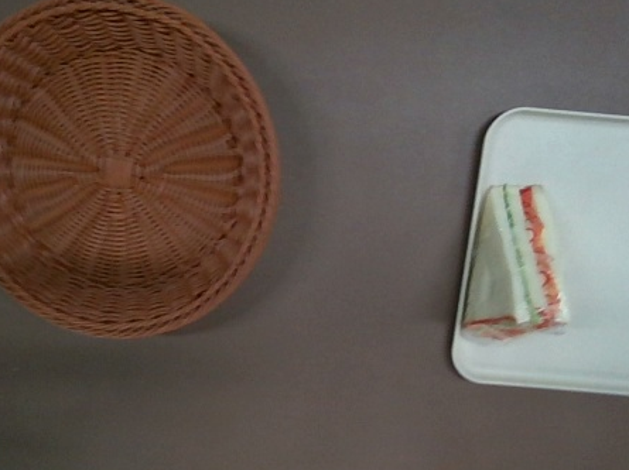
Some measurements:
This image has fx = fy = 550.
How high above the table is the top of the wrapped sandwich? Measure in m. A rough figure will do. 0.10 metres
